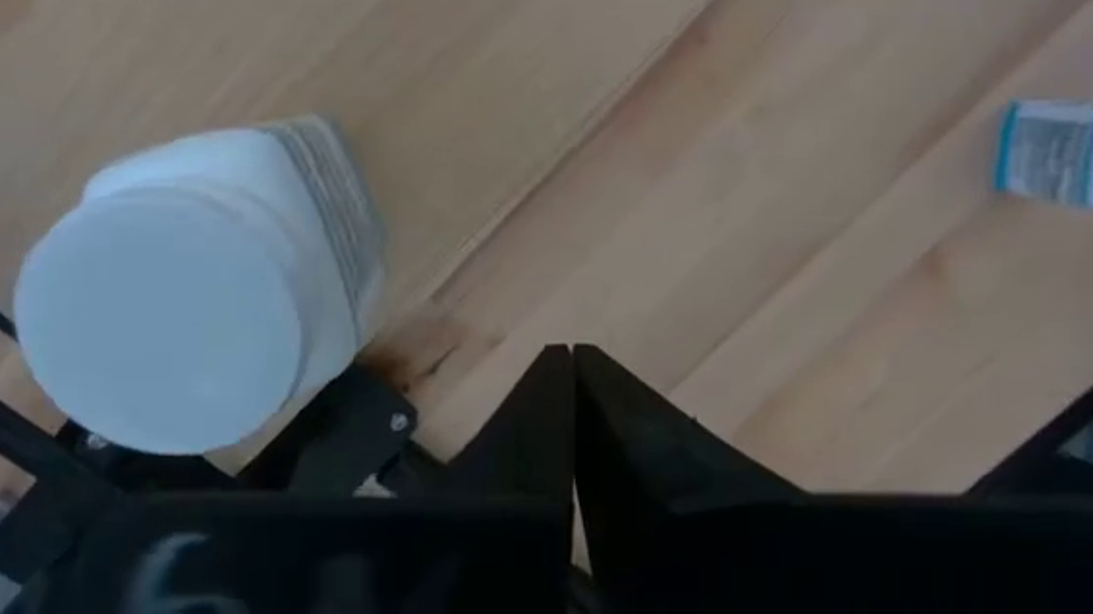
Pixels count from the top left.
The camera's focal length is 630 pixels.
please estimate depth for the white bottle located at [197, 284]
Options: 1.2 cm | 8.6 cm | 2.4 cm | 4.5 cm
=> 8.6 cm
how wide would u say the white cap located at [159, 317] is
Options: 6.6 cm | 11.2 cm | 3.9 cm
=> 3.9 cm
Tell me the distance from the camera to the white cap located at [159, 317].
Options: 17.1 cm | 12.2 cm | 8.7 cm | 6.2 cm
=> 8.7 cm
